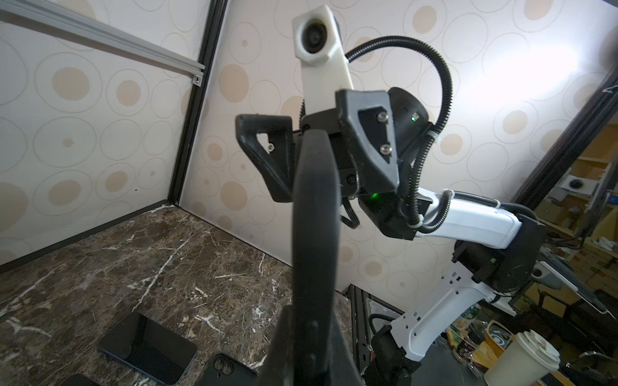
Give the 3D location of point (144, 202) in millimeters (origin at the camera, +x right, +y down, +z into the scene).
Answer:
(-524, 27, 702)

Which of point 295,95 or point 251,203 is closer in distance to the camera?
point 295,95

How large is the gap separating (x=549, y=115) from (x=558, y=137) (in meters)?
0.06

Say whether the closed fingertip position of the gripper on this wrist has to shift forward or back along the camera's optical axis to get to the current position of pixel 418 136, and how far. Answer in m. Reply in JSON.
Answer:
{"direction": "forward", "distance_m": 0.144}

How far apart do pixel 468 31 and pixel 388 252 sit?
2.047ft

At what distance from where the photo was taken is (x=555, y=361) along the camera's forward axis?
56.5 cm

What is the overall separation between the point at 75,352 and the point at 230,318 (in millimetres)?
248

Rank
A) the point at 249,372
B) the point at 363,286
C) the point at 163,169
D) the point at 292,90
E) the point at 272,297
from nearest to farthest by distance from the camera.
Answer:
the point at 249,372 < the point at 272,297 < the point at 292,90 < the point at 163,169 < the point at 363,286

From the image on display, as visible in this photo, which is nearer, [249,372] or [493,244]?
[493,244]

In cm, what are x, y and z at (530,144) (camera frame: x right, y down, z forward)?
(61.6, -12.6, 59.1)

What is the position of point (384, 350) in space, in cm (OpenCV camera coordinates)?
(16.0, 30.1, 44.2)

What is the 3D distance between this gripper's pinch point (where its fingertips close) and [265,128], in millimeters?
106

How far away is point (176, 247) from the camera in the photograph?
0.60m

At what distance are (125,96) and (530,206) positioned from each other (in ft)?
3.55

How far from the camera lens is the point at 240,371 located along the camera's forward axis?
411mm

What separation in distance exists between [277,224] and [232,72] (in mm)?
490

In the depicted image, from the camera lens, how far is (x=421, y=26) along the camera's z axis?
0.56 m

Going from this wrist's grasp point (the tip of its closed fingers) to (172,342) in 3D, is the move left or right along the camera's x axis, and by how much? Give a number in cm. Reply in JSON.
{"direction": "left", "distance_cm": 24.6}

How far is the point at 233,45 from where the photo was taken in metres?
0.66

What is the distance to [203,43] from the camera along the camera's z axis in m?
0.65

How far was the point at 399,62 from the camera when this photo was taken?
594mm

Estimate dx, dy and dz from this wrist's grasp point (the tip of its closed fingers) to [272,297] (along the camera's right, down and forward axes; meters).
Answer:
(-0.092, 0.216, 0.498)

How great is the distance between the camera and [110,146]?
52.4 centimetres

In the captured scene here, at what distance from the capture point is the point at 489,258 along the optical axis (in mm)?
357

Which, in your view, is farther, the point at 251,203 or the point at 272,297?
the point at 251,203

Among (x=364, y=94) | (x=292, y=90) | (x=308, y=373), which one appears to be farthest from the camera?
(x=292, y=90)

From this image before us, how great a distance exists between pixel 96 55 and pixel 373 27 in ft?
2.08
